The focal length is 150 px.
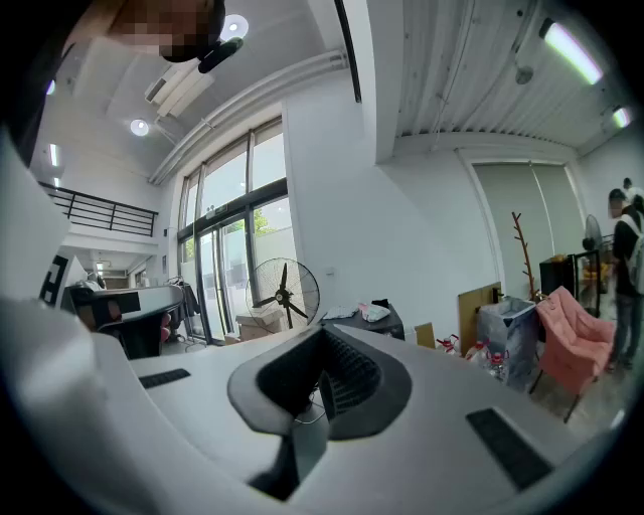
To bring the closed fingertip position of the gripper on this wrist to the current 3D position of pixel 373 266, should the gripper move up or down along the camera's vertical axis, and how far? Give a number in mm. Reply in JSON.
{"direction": "down", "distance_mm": 97}

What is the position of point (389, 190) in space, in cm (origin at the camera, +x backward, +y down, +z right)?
(-170.9, -77.3, 80.9)

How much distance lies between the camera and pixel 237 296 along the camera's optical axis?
267.3 cm

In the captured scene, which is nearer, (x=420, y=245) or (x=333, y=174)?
(x=420, y=245)

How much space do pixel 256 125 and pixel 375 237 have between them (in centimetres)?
387.2

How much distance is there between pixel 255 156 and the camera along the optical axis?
2875 mm

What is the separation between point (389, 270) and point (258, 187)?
2768 mm

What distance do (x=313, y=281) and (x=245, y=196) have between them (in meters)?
2.297

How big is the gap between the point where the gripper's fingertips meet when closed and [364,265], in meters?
1.715

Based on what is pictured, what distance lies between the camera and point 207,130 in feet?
8.964

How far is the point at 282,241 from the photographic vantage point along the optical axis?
248.6 cm

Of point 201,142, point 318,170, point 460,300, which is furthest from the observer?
point 201,142

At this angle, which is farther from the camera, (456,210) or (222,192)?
(222,192)

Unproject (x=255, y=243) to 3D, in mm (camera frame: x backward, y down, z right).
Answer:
(-2656, -173, -1276)

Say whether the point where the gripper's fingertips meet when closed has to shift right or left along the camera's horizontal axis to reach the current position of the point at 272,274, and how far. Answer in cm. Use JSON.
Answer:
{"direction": "left", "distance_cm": 64.0}

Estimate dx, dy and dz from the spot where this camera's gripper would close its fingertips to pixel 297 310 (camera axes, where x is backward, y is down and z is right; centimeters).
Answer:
(-148.4, 57.3, -28.8)

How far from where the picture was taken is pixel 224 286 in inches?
109.47

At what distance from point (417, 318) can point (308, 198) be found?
2.050 m

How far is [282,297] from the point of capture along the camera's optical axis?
63.61 inches

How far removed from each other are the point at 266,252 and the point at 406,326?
7.838ft

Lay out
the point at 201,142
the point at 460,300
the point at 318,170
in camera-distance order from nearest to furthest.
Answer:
the point at 460,300 < the point at 318,170 < the point at 201,142

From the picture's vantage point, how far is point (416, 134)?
154.7 cm

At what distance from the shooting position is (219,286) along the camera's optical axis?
2.805 meters

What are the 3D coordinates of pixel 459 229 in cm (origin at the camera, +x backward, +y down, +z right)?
(-145.7, -28.1, 162.1)

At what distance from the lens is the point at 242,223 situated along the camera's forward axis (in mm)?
2772

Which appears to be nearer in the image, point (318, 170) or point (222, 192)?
point (318, 170)

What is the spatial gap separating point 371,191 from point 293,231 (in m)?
1.148
